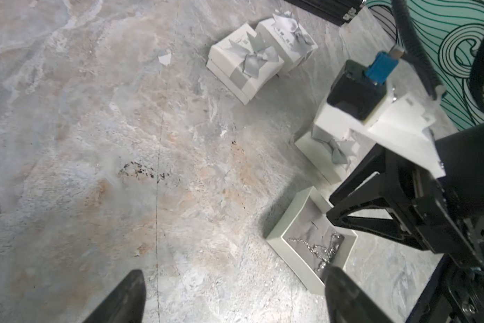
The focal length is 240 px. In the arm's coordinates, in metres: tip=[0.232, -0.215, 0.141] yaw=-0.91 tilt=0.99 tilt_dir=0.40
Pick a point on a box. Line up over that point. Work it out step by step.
Box: at (293, 216)
Going straight down, the gripper lands at: (178, 273)
Gap right in the picture ≈ 0.113 m
Gap up in the picture ≈ 0.050 m
Picture right, in the arm's axes = (cos(yaw), sin(yaw)) = (cos(-0.91), sin(-0.91)) = (0.614, -0.790)
Picture up, in the arm's axes = (-sin(yaw), cos(yaw)) = (0.790, 0.614)
Move = gap right · picture right + gap up · picture up = 0.113 · (0.614, -0.790) + 0.050 · (0.790, 0.614) = (0.109, -0.059) m
Target = tip + move = (0.232, -0.215) + (0.109, -0.059) = (0.341, -0.274) m
Distance to move = √(0.109² + (-0.059)²) = 0.124 m
Lined up to begin with (within 0.02 m)? 0.124 ≥ 0.02, so no
